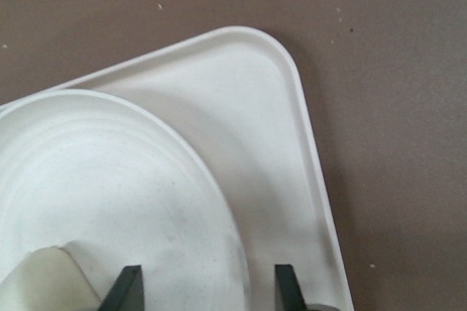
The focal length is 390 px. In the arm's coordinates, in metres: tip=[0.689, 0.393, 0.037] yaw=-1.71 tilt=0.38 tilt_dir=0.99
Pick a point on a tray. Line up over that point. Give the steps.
Tray: at (225, 86)
Spot straight below the gripper: (235, 261)
Error right in the image ≈ -0.003 m
Error up in the image ≈ 0.089 m
Image right, in the arm's axes = (cos(yaw), sin(yaw)) = (cos(-1.71), sin(-1.71)) = (-0.139, -0.990)
Image up, in the arm's axes = (-sin(yaw), cos(yaw)) = (0.990, -0.139)
Move = error right × image right + error up × image up = -0.003 × (-0.139, -0.990) + 0.089 × (0.990, -0.139) = (0.089, -0.009) m
Target = tip + move = (0.689, 0.393) + (0.089, -0.009) = (0.778, 0.384) m
Length of the move = √(0.089² + (-0.009)²) = 0.089 m
Already lined up (within 0.02 m)? 0.089 ≥ 0.02, so no
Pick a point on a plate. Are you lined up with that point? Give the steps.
Plate: at (77, 172)
Spot straight below the gripper: (235, 261)
Error right in the image ≈ -0.097 m
Error up in the image ≈ 0.045 m
Image right, in the arm's axes = (cos(yaw), sin(yaw)) = (cos(-1.71), sin(-1.71)) = (-0.139, -0.990)
Image up, in the arm's axes = (-sin(yaw), cos(yaw)) = (0.990, -0.139)
Move = error right × image right + error up × image up = -0.097 × (-0.139, -0.990) + 0.045 × (0.990, -0.139) = (0.058, 0.090) m
Target = tip + move = (0.689, 0.393) + (0.058, 0.090) = (0.747, 0.483) m
Length of the move = √(0.058² + 0.090²) = 0.107 m
Lined up (within 0.02 m)? 0.107 ≥ 0.02, so no
